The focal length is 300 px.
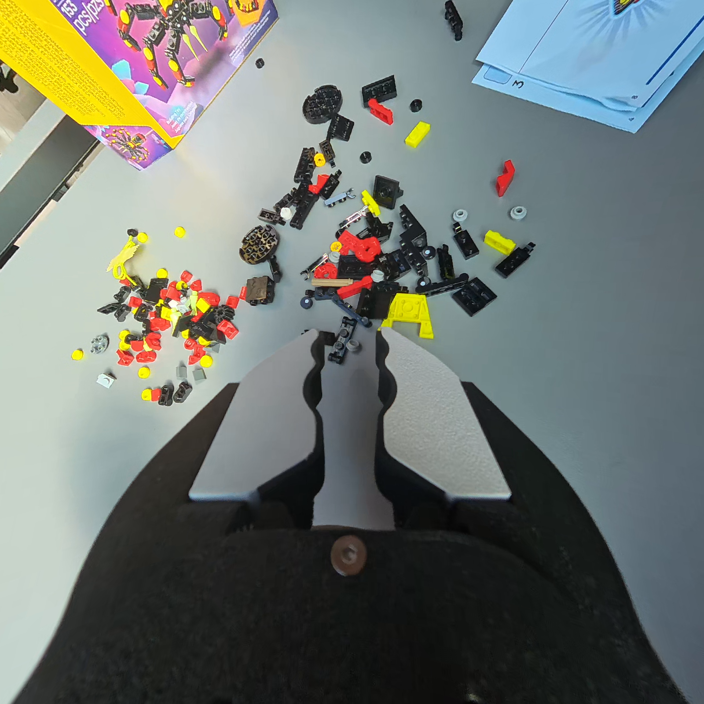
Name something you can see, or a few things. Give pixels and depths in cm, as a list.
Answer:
- small black plate (342,342): 17.6 cm

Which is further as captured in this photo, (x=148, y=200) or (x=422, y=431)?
(x=148, y=200)

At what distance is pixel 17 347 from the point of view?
10.74 inches

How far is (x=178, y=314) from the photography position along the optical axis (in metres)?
0.221

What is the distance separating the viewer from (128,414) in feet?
0.711

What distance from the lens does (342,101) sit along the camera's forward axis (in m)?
0.226

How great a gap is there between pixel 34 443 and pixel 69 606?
0.286m

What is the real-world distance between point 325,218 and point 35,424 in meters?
0.287

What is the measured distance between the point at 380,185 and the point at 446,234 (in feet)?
0.175

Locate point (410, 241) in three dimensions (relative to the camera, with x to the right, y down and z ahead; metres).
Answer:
(0.033, -0.062, 0.165)

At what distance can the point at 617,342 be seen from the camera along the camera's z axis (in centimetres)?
14.0

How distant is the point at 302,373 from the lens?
97 mm

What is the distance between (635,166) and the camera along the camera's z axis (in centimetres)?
15.5

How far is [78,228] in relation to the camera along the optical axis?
28.8 centimetres

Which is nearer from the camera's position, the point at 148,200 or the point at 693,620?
the point at 693,620

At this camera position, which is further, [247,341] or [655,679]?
[247,341]

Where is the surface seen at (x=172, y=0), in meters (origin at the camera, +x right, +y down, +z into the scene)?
(-0.133, -0.260, 0.218)

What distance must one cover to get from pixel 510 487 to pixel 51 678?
0.080m
